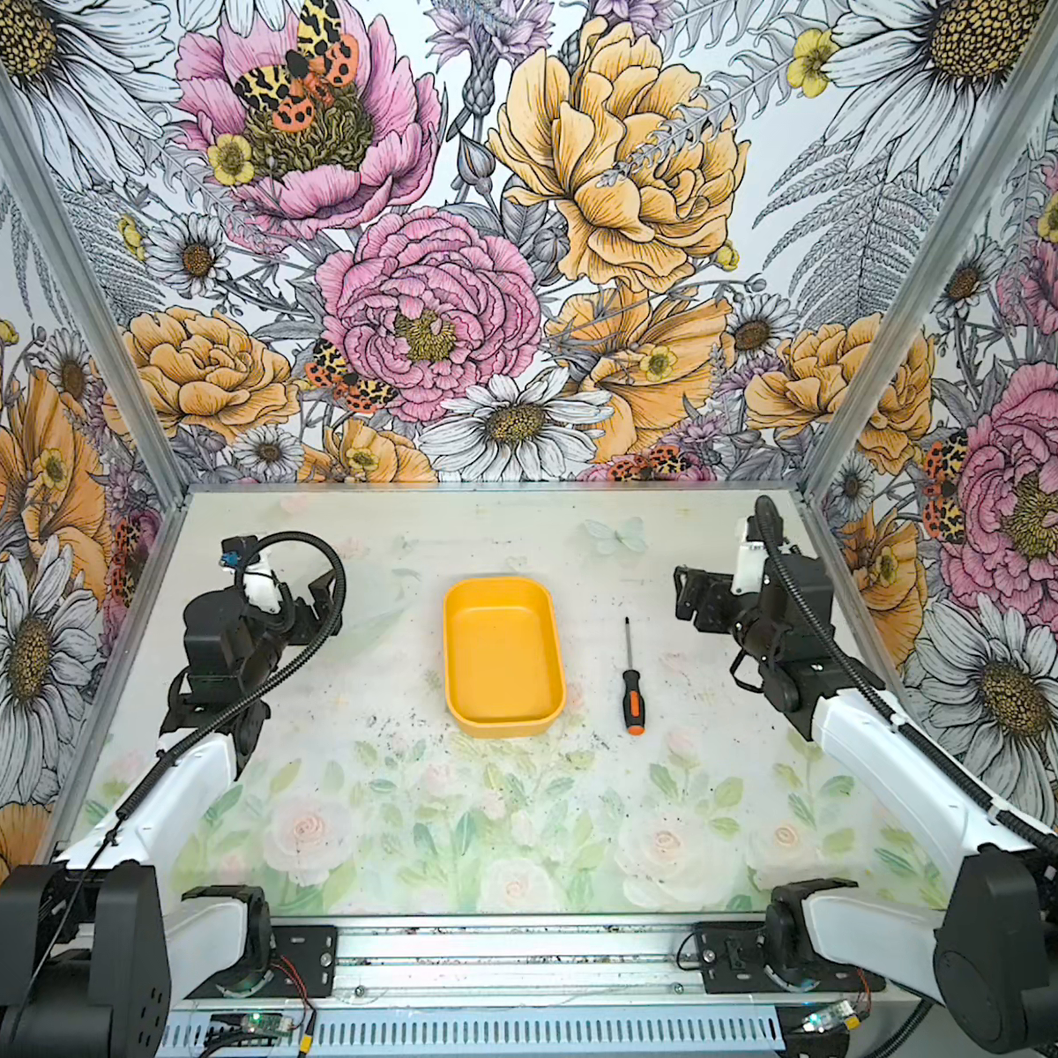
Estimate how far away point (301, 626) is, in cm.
76.5
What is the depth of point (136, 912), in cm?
41.8
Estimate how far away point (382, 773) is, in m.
0.897
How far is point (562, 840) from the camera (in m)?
0.843
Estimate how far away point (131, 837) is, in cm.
46.9
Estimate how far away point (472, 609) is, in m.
1.055
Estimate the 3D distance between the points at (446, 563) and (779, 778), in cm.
58.5
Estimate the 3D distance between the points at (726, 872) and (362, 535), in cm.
73.6
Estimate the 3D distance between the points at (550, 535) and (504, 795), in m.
0.468
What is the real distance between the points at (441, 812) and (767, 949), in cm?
39.9
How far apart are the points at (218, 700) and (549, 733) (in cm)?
45.9
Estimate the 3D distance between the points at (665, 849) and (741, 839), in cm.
10.0
